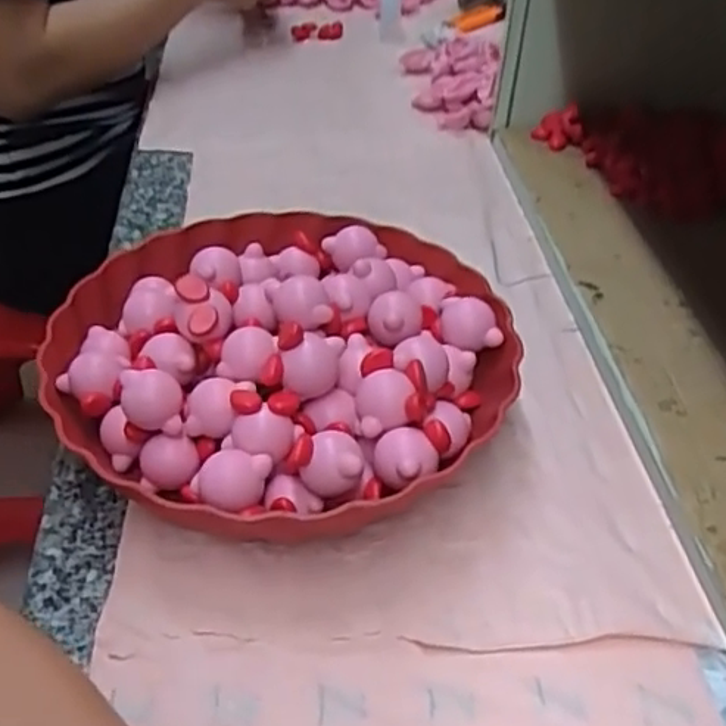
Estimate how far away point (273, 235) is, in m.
0.409
